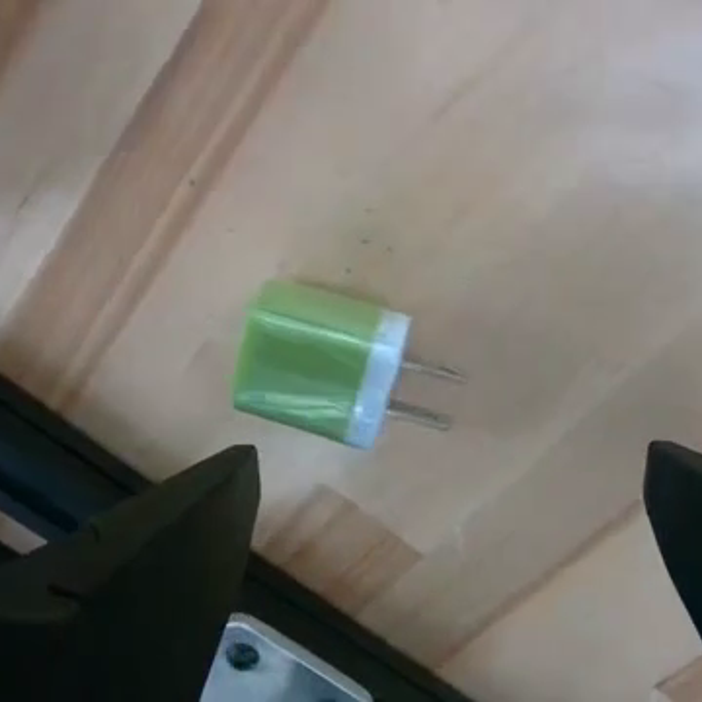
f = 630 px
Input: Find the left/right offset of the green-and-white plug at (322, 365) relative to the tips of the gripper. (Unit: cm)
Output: Probably 2.6 centimeters left.
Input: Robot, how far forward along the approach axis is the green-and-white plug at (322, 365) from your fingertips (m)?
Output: That'd be 0.029 meters.
